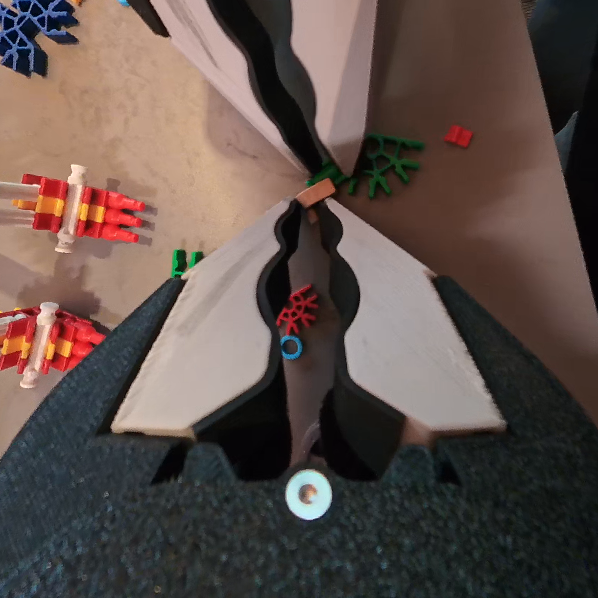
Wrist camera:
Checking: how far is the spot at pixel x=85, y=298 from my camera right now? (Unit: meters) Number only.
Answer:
0.173
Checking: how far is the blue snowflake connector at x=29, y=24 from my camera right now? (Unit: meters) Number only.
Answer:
0.153
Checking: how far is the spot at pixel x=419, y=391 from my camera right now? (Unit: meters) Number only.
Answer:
0.071
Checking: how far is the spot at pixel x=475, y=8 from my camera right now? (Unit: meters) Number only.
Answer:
0.128
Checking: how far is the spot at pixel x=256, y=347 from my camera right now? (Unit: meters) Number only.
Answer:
0.079
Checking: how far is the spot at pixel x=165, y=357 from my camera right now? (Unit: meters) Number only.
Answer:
0.078
